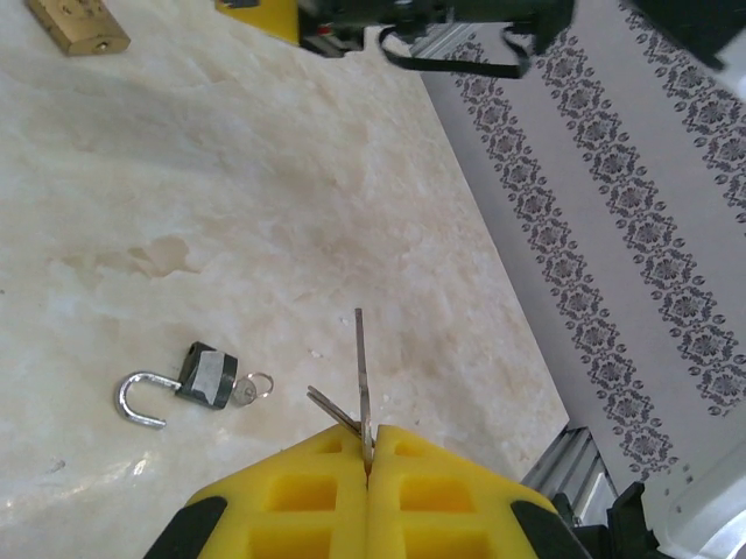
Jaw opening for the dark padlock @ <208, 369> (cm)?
3.1 cm.
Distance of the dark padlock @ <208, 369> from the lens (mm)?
259 mm.
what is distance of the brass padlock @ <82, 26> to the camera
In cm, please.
28.5 cm.
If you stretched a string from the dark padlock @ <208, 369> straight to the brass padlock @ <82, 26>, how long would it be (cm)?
23.0 cm.
